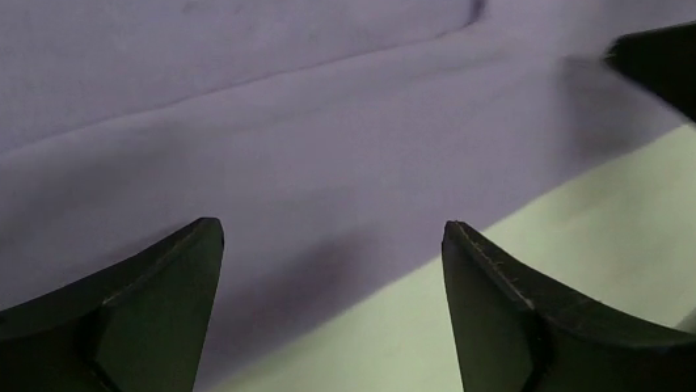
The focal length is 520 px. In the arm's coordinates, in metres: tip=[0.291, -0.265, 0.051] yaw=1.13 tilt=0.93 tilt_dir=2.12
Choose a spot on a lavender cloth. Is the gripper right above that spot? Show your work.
Lavender cloth: at (114, 109)
Spot straight below the gripper: (272, 210)
Offset right in the picture ≈ -0.049 m
Offset up in the picture ≈ 0.036 m
Picture right, in the arm's axes = (cos(yaw), sin(yaw)) = (cos(1.13), sin(1.13)) = (0.427, 0.904)
Picture up, in the arm's axes = (-sin(yaw), cos(yaw)) = (-0.904, 0.427)
Move = offset right × picture right + offset up × picture up = -0.049 × (0.427, 0.904) + 0.036 × (-0.904, 0.427) = (-0.053, -0.029) m
New position = tip + move = (0.291, -0.265) + (-0.053, -0.029) = (0.238, -0.294) m
Distance to move = √((-0.053)² + (-0.029)²) = 0.060 m
Lined up (within 0.02 m)? 0.060 ≥ 0.02, so no
